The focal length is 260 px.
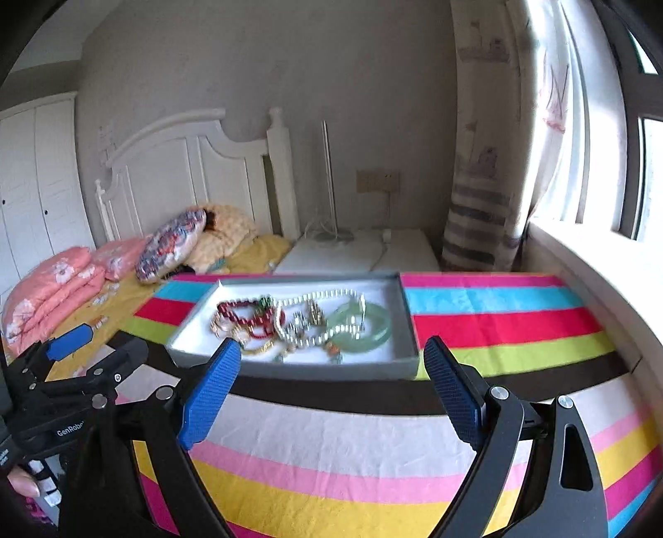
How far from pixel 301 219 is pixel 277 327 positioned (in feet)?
2.829

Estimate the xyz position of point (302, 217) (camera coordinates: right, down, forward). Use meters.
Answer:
(-0.137, -0.246, 1.107)

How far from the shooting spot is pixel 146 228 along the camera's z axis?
1.262 m

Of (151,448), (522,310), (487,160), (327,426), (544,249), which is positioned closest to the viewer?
(151,448)

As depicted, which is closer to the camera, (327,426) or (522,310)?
(327,426)

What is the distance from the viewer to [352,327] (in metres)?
0.295

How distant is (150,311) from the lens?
38.8cm

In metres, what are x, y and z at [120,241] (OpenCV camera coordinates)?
(-1.437, -0.214, 1.268)

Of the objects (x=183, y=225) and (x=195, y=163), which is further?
(x=195, y=163)

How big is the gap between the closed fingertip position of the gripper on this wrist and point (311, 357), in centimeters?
16.1

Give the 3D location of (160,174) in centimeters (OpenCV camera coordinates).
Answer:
(-93.3, -53.4, 107.5)

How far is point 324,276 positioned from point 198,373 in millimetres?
308

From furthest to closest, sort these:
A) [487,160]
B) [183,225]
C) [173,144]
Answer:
1. [173,144]
2. [183,225]
3. [487,160]

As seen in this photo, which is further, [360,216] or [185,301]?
[360,216]

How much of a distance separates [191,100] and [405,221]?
1.205 meters

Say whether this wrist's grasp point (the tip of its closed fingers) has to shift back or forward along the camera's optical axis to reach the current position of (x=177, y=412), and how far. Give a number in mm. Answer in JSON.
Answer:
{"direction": "back", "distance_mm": 69}

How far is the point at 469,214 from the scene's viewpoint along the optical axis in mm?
662

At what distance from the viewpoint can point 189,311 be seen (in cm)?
38.1

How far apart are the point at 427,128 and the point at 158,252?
1.121m

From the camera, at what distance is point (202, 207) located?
1.044 m

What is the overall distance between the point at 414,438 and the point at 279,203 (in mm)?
1014

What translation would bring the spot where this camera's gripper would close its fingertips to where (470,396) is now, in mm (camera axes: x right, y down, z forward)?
(43, 3, -62)

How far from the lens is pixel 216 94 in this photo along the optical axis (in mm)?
882

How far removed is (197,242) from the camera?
0.863 metres

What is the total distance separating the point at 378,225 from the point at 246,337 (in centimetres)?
86.7

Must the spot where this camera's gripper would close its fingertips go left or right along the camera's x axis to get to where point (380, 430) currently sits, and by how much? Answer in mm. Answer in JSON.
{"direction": "right", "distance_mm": 40}

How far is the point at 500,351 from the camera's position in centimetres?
24.3
